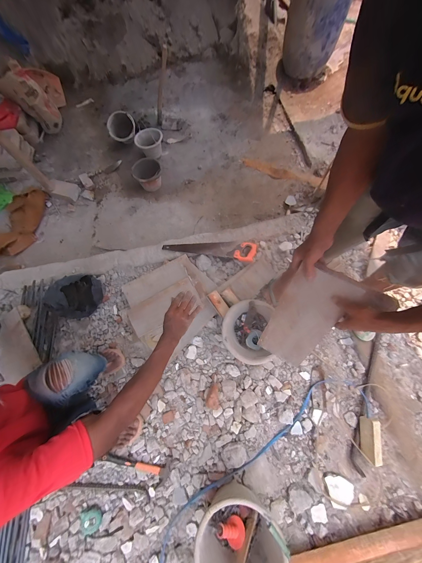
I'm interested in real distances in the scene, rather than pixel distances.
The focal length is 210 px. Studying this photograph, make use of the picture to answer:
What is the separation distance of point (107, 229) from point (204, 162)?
1065mm

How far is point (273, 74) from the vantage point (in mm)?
2086

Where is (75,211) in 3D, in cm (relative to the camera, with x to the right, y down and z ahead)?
(-113.3, -58.2, 176.9)

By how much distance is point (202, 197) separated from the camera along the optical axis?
1.851 meters

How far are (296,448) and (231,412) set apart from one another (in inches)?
11.49

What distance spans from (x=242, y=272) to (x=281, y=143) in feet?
4.975

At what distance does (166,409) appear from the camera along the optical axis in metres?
0.932

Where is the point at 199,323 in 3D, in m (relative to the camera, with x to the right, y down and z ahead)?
(-0.056, 0.205, 1.032)

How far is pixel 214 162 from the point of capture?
199.3 cm

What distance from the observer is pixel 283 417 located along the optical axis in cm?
90.7

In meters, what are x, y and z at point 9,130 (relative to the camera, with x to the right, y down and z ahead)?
(-1.579, -1.182, 1.668)

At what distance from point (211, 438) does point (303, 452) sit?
38.5 cm

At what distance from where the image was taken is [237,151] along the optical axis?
6.625 feet

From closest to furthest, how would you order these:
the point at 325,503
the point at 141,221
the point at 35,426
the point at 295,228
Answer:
the point at 35,426
the point at 325,503
the point at 295,228
the point at 141,221

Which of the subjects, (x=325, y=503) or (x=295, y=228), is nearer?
(x=325, y=503)

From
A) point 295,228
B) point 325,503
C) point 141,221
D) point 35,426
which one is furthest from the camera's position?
point 141,221

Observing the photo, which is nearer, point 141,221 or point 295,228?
point 295,228

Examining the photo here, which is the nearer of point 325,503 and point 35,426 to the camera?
point 35,426

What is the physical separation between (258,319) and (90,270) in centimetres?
92.3

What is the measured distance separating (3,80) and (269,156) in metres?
2.085

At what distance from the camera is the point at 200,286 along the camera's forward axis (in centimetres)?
108.2

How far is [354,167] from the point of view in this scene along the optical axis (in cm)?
41.9

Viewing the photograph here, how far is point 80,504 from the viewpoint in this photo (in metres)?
0.796
